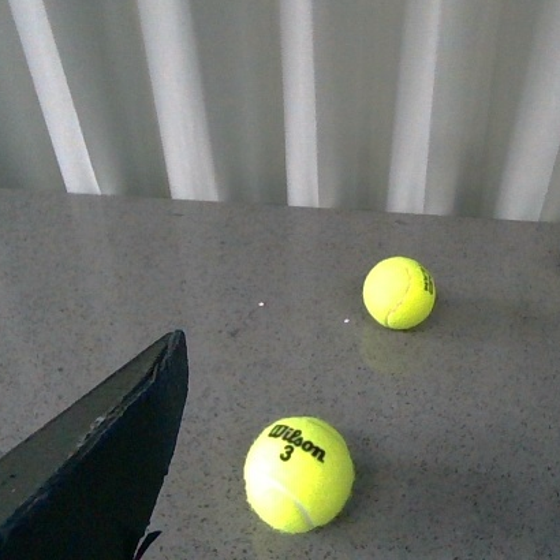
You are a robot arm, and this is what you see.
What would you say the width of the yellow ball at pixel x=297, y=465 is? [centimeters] About 6.9 centimeters, judging by the image.
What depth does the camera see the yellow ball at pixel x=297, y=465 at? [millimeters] I'd estimate 325 millimeters.
